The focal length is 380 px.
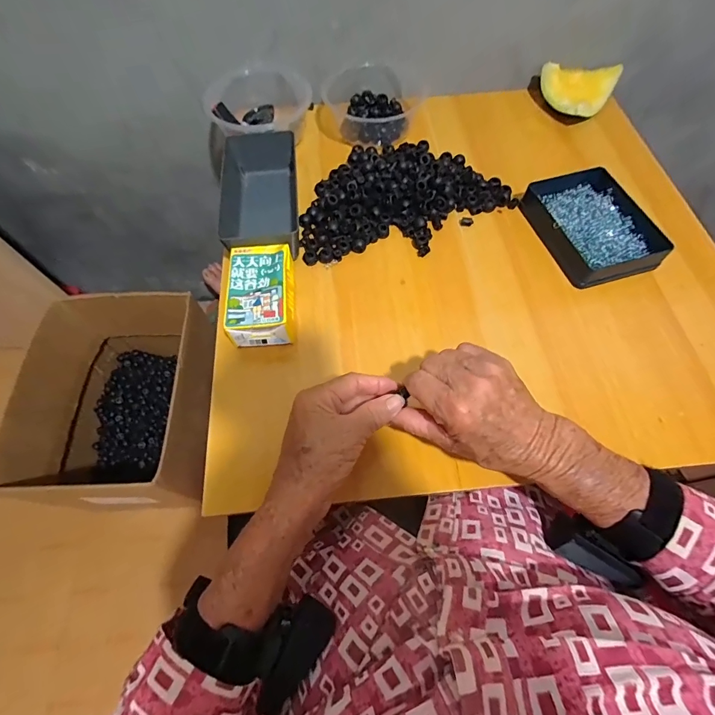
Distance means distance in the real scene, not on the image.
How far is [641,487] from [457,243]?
31.8cm

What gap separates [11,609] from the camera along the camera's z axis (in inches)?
30.92

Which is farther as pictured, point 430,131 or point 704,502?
point 430,131

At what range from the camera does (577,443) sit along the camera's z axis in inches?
11.34

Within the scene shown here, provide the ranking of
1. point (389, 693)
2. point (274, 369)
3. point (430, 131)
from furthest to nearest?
1. point (430, 131)
2. point (274, 369)
3. point (389, 693)

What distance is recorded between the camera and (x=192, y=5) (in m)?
0.49

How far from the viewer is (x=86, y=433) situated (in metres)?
0.84

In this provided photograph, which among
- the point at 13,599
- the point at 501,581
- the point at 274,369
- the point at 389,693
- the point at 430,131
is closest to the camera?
the point at 389,693

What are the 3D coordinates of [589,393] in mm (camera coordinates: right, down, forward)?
(230, 36, 379)

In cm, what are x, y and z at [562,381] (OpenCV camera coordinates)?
(20.8, 2.4, 38.8)

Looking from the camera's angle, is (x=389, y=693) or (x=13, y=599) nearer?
(x=389, y=693)

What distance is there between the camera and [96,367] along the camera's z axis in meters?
0.88

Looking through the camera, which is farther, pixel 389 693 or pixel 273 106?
pixel 273 106

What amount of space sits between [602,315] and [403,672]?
39.2 cm

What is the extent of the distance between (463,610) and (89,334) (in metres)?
0.90

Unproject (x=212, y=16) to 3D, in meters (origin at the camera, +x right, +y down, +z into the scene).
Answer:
(-0.192, -0.449, 0.504)

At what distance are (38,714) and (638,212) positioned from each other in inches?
46.74

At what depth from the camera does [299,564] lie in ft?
1.14

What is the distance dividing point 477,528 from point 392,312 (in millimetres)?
231

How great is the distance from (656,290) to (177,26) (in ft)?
2.25

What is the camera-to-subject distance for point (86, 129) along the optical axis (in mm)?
646

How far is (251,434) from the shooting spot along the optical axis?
1.202ft

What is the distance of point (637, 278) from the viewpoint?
1.451 ft
